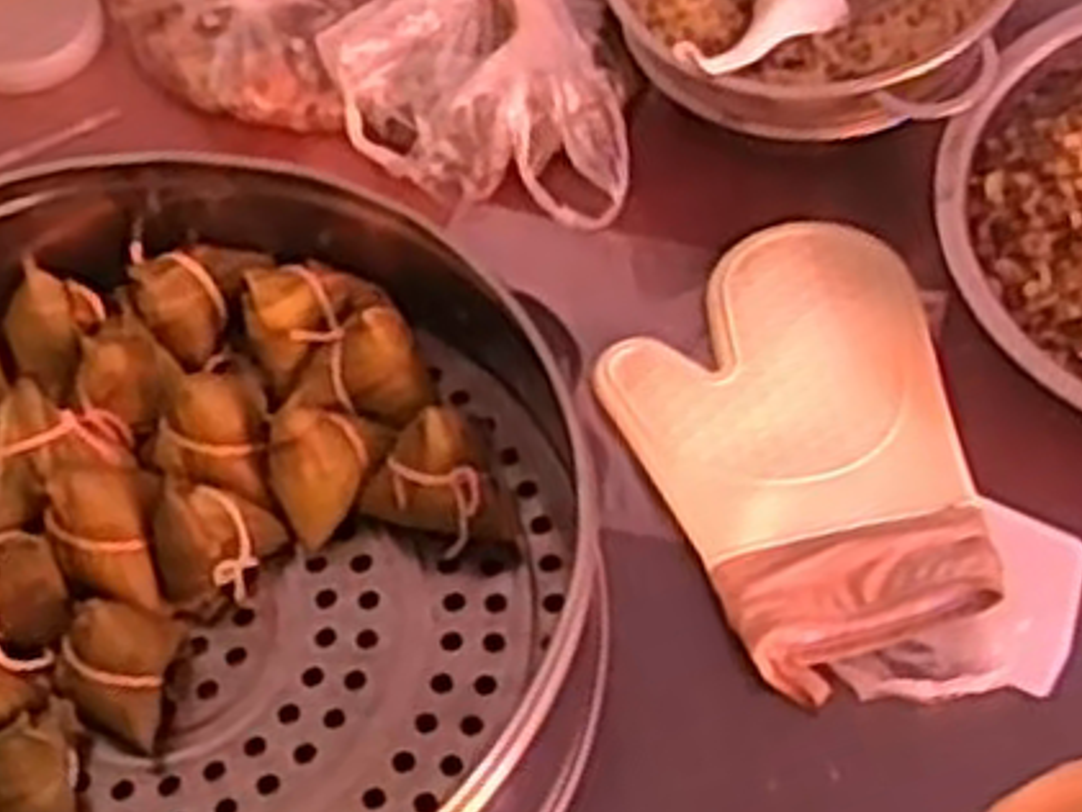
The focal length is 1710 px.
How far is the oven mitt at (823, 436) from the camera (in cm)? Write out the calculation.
Edges: (718, 260), (938, 631)
Actual size: about 23.8 cm
Size in the image = sqrt((938 - 718)^2 + (631 - 260)^2) = 431 px
Distance = focal length * actual size / size in the image = 1710 * 23.8 / 431 = 94.4 cm
